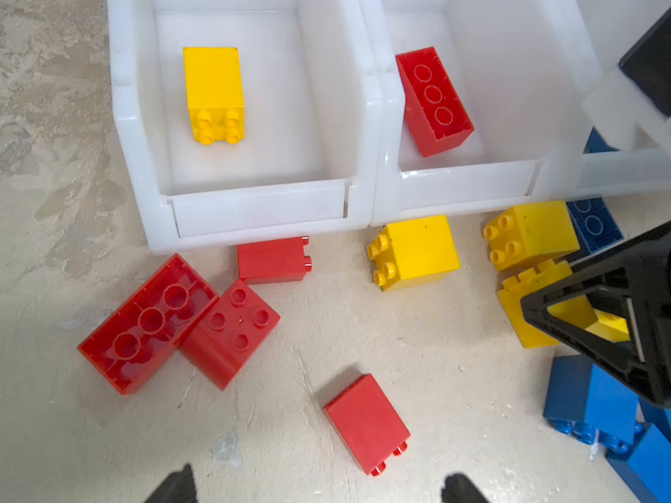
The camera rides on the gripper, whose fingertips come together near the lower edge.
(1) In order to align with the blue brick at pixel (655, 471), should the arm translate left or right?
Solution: right
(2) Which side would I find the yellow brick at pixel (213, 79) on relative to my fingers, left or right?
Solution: left
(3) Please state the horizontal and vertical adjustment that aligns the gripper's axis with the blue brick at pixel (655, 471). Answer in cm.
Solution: right by 19.5 cm and down by 11.1 cm
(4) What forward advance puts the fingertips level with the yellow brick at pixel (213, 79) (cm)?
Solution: ~18.4 cm
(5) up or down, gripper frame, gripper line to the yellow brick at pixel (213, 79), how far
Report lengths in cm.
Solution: up by 8.2 cm
